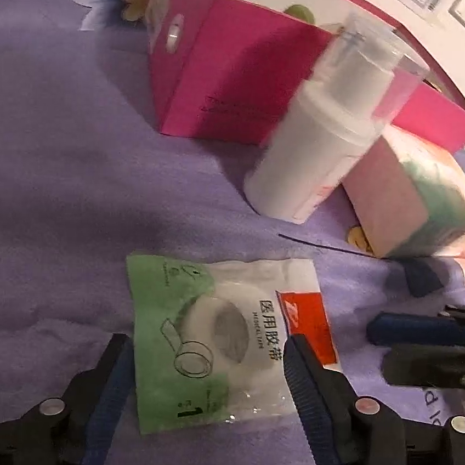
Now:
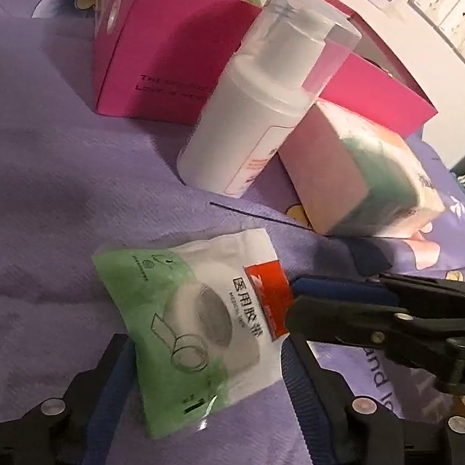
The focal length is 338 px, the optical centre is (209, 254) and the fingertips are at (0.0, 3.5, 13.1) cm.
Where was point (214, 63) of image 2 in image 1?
[281, 86]
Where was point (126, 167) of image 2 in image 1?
[197, 193]
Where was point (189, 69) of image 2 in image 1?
[255, 92]
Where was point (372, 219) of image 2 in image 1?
[427, 241]
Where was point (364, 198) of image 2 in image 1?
[424, 223]
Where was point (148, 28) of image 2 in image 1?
[215, 50]
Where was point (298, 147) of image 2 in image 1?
[358, 170]
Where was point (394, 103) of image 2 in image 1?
[448, 124]
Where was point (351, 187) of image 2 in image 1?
[411, 211]
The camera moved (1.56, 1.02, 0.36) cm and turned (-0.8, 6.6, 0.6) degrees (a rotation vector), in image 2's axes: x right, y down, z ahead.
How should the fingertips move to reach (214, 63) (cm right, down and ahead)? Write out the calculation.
Same point in image 1: (281, 86)
Lens distortion: too large to triangulate
Depth by eye ≈ 16.9 cm
Right of the camera ≈ 0.2 cm
Down from the camera ≈ -10.8 cm
Offset = (right, down, depth) − fingertips = (0.2, -10.8, 16.9) − (0.0, 3.5, 13.1) = (0.2, -14.3, 3.8) cm
Between the fingers? no
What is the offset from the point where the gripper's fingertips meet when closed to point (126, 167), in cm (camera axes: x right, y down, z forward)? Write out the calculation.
Same point in image 1: (197, 193)
Lens distortion: too large to triangulate
Depth by eye ≈ 16.9 cm
Right of the camera ≈ -4.3 cm
Down from the camera ≈ -4.5 cm
Offset = (right, down, depth) − fingertips = (-4.3, -4.5, 16.9) − (0.0, 3.5, 13.1) = (-4.3, -8.0, 3.8) cm
Between the fingers? no
